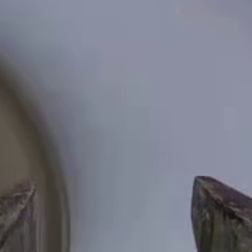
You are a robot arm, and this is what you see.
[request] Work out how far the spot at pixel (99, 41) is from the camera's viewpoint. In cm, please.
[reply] 19.8 cm
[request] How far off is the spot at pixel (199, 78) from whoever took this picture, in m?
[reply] 0.201 m
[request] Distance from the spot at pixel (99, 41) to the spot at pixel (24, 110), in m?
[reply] 0.045 m
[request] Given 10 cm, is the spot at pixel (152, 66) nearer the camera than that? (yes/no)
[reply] No
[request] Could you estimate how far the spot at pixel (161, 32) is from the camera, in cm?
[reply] 19.8 cm
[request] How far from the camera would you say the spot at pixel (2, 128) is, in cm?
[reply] 19.1 cm
